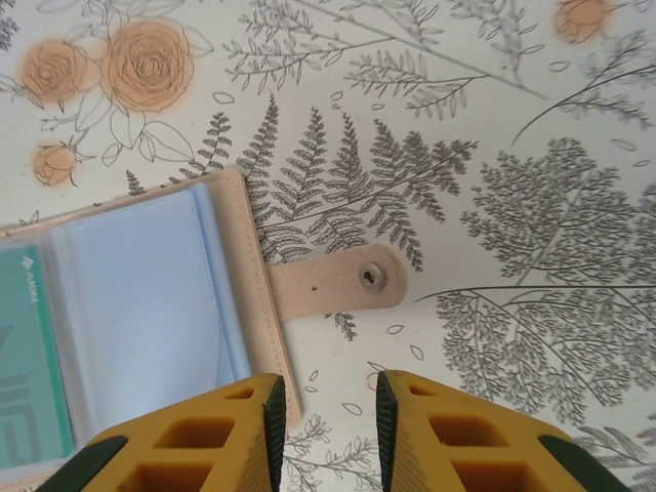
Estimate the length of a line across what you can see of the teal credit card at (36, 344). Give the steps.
True size: about 8.6 cm
Opposite edges: (36, 247), (36, 461)
Apparent size = 461 - 247 = 214 px
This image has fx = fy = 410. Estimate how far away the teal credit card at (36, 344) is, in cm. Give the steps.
Depth = focal length * true size / apparent size = 410 * 8.6 / 214 = 16.5 cm
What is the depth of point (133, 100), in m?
0.168
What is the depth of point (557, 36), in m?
0.156
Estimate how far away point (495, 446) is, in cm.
6.5
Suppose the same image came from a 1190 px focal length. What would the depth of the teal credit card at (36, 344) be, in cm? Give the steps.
Depth = focal length * true size / apparent size = 1190 * 8.6 / 214 = 47.8 cm
